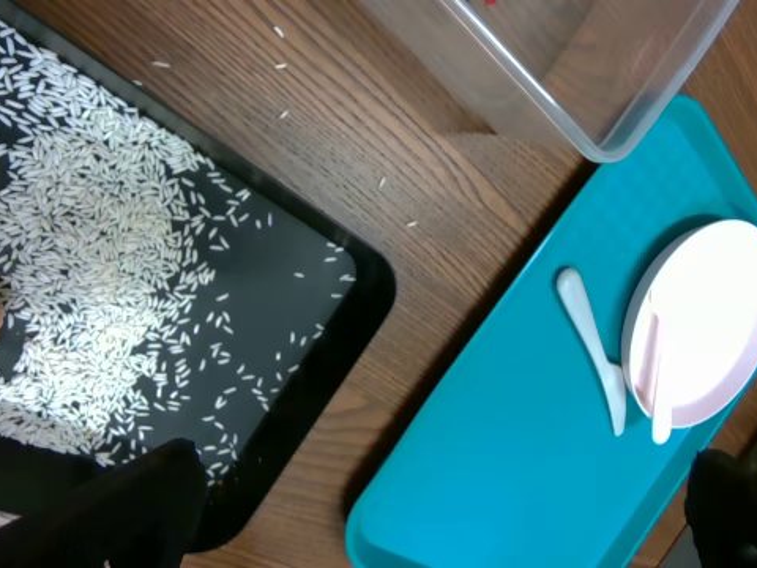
The distance between the lens and the black tray at pixel 11,478 is 235 millimetres.
Measured in the wrist cam image, the black tray at pixel 11,478's vertical distance from the end effector's aim line is 112 millimetres down.
The arm's lateral step to align the jaws with the black tray at pixel 11,478 is 201 millimetres left.
